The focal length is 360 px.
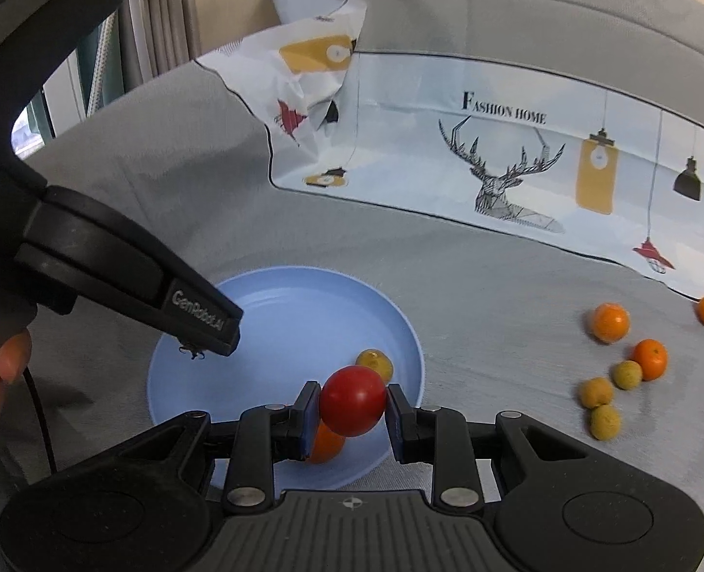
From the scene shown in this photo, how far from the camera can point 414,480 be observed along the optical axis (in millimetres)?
197

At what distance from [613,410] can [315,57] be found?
1.829 feet

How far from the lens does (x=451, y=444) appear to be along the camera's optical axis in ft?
0.249

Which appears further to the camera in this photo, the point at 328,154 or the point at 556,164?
the point at 328,154

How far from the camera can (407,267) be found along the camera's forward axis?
34.9cm

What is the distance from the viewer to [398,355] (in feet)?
0.839

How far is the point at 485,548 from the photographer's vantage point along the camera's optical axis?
4.1 centimetres

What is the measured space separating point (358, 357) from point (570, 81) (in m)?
0.479

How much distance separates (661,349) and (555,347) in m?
0.107

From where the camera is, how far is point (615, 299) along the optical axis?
314 millimetres

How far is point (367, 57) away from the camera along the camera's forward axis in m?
0.481

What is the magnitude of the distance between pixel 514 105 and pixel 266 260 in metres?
0.404

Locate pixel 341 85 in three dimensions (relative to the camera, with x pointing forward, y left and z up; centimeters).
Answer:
(50.5, 1.7, 31.3)

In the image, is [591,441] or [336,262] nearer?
[591,441]

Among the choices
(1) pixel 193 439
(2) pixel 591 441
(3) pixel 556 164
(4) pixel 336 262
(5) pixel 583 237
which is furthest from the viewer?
(3) pixel 556 164

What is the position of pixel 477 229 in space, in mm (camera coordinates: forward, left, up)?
(402, -145, 67)

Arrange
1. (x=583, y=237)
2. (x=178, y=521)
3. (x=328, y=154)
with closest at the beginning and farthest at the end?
(x=178, y=521) → (x=583, y=237) → (x=328, y=154)

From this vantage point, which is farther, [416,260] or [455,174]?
[455,174]

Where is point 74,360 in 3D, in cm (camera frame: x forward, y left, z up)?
(23.2, 23.1, -5.8)

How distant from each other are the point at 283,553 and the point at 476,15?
1.934 feet

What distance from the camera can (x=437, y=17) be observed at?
1.366 feet

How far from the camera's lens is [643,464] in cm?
18.1

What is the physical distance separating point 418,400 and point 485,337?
0.103 meters
